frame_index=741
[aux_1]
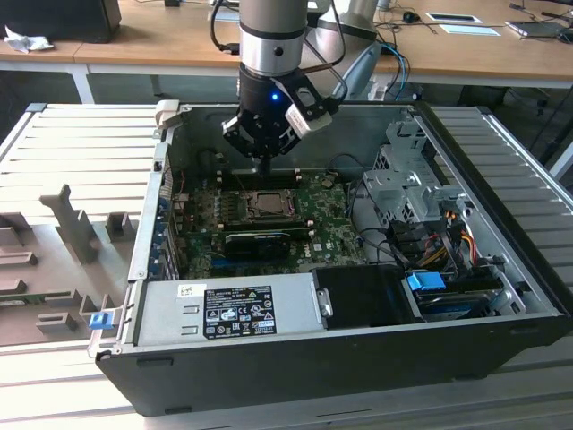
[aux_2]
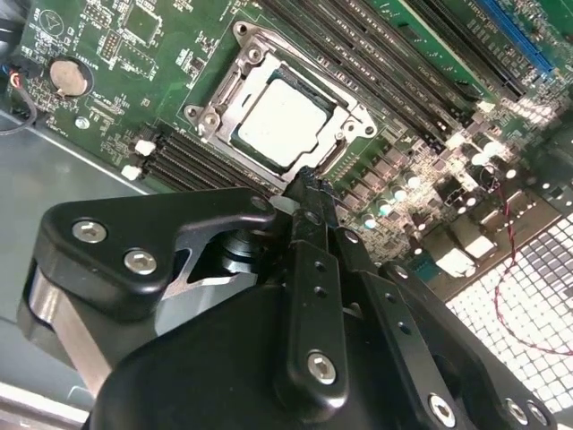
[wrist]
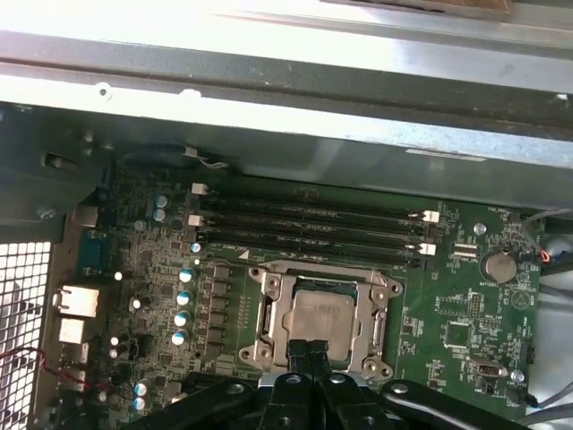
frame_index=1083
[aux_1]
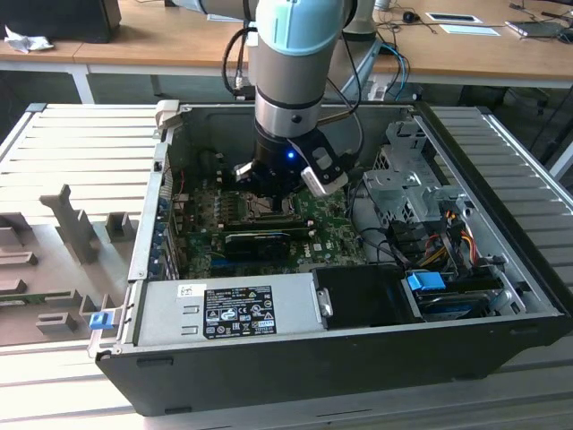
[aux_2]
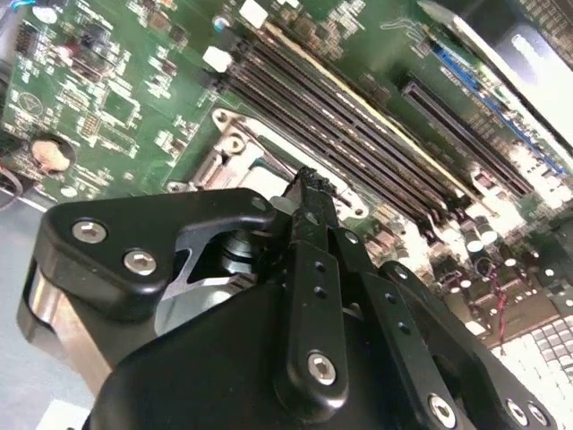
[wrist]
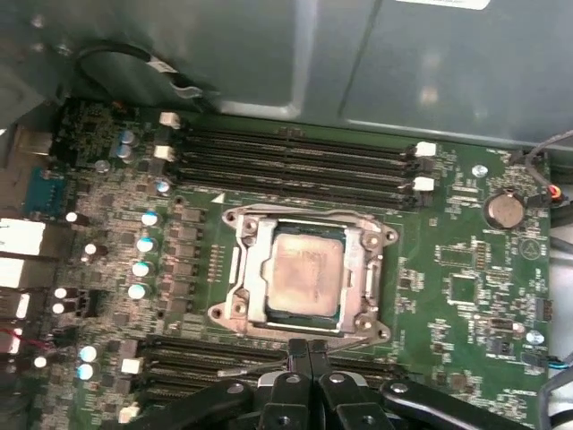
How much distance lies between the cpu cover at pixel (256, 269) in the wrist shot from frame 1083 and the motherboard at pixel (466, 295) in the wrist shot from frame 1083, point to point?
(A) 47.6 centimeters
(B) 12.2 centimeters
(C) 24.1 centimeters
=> B
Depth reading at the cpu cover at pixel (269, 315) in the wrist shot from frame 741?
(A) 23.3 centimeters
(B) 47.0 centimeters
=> A
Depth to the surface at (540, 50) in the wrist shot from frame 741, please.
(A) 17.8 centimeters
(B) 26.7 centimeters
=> B
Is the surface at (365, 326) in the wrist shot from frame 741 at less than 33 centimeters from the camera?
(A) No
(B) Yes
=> B
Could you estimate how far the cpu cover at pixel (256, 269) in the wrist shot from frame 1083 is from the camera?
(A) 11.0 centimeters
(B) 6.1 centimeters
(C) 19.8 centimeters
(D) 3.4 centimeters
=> C
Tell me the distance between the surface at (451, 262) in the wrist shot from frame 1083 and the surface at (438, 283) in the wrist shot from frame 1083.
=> 1.5 centimeters
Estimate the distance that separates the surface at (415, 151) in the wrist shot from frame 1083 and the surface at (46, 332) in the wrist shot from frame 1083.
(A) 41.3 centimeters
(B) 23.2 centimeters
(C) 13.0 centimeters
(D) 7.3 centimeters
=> B
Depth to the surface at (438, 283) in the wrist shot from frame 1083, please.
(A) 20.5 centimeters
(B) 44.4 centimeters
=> A
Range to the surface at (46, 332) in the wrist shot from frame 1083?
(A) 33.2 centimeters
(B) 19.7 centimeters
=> B
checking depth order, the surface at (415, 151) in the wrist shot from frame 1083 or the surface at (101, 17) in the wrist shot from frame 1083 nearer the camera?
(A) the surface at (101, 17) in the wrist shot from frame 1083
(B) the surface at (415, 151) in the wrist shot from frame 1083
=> A
